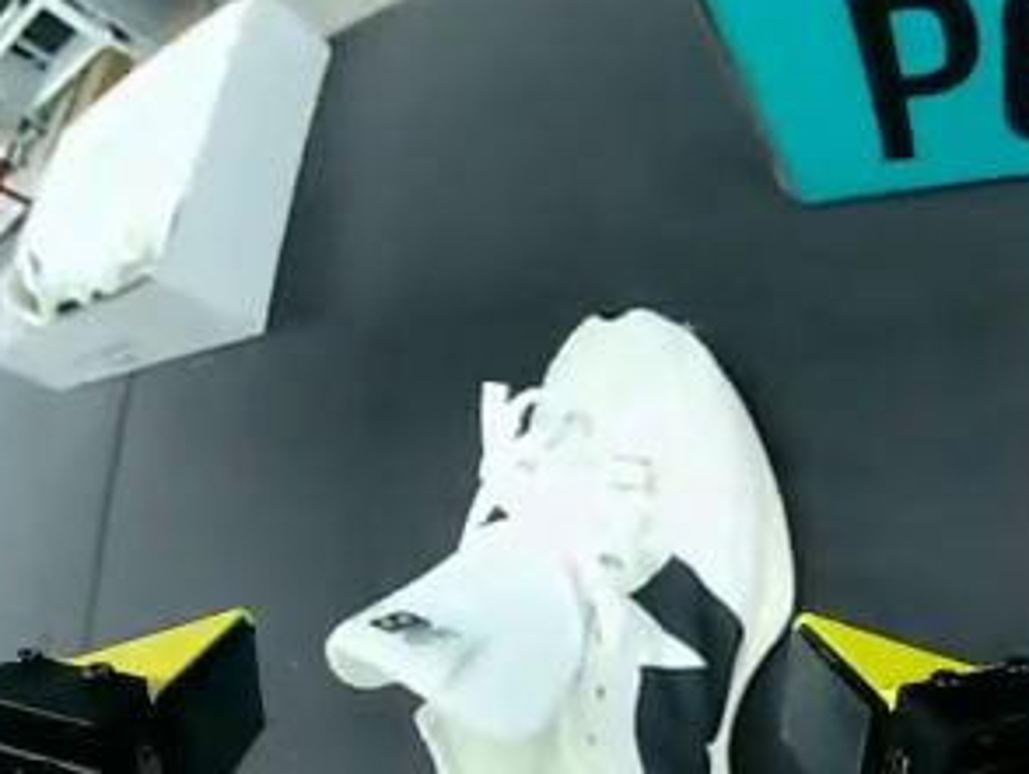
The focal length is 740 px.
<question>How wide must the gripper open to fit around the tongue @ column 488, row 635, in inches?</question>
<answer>2.3</answer>
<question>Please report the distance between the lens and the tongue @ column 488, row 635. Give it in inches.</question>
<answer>7.9</answer>
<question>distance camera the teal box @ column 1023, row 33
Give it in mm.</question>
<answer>206</answer>
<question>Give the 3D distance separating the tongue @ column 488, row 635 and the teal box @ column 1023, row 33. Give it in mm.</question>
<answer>276</answer>
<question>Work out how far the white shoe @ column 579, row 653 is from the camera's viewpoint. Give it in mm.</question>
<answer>213</answer>
